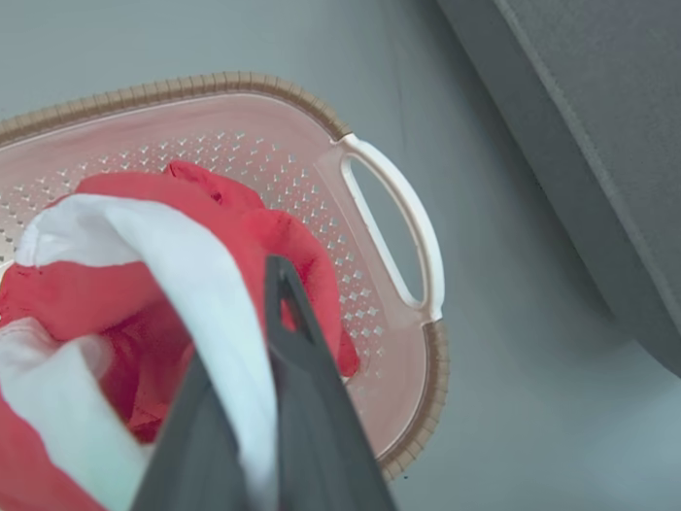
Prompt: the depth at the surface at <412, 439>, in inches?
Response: 9.6

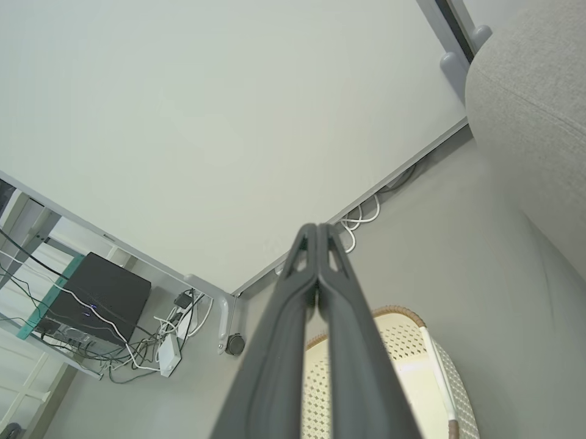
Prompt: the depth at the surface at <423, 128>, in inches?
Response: 28.0

